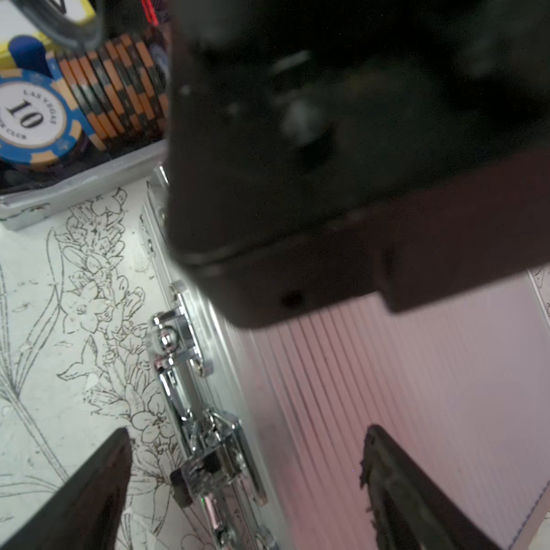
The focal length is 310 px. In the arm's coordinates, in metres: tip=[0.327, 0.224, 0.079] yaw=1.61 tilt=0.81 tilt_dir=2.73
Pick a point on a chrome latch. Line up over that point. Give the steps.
Chrome latch: at (211, 452)
Where the gripper would land: (233, 435)
Offset right in the picture ≈ -0.005 m
Offset up in the picture ≈ -0.007 m
Picture right, in the arm's axes = (cos(yaw), sin(yaw)) = (cos(1.61), sin(1.61)) = (-0.039, 0.999)
Picture up, in the arm's axes = (-sin(yaw), cos(yaw)) = (-0.999, -0.039)
Move = offset right · picture right + offset up · picture up = -0.005 · (-0.039, 0.999) + (-0.007) · (-0.999, -0.039) = (0.007, -0.005) m
Target = tip + move = (0.327, 0.224) + (0.007, -0.005) = (0.334, 0.219) m
Distance to move = √(0.007² + (-0.005)²) = 0.009 m
Lined up to begin with (within 0.02 m)? 0.009 < 0.02, so yes
